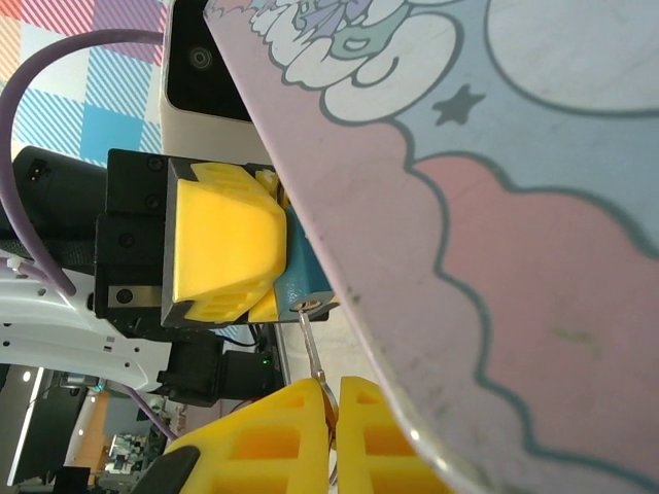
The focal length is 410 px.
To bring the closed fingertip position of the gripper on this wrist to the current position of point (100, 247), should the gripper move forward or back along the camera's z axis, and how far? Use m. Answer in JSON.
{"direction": "forward", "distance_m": 0.061}

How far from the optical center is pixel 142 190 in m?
0.15

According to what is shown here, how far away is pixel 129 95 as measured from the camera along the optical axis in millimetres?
629

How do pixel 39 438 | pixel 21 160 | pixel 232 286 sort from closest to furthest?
1. pixel 232 286
2. pixel 21 160
3. pixel 39 438

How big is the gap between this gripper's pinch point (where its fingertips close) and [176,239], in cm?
5.8

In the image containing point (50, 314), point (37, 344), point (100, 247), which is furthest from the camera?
point (37, 344)

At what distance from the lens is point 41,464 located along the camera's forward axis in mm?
958

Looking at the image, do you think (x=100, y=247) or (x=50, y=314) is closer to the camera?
(x=100, y=247)

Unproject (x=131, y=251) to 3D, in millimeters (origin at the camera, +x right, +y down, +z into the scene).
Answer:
(-76, 1, 158)

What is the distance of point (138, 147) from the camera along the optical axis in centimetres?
66.4

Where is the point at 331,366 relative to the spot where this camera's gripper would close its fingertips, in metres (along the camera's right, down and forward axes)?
(0.004, 0.073, 0.278)

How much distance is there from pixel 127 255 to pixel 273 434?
0.374 ft

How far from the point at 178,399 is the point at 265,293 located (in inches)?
16.33

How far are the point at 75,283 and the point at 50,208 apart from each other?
88mm

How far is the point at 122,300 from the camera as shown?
0.535ft

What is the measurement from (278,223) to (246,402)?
480 mm

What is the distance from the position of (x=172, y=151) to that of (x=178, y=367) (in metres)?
0.35

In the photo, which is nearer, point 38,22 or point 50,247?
point 50,247

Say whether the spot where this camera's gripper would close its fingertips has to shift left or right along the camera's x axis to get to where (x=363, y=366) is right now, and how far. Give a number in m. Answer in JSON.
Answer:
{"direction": "right", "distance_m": 0.029}

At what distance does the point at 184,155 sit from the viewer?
17.5 centimetres

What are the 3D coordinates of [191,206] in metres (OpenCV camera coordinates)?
(-0.035, -0.011, 0.106)

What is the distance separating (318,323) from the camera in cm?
42.3

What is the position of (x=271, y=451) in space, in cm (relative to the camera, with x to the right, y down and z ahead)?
(-1.0, 3.7, 7.3)

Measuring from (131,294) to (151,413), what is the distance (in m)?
0.36

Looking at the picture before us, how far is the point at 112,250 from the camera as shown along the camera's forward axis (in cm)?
15.6

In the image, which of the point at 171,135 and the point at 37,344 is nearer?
the point at 171,135

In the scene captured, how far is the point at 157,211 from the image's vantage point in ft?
0.52
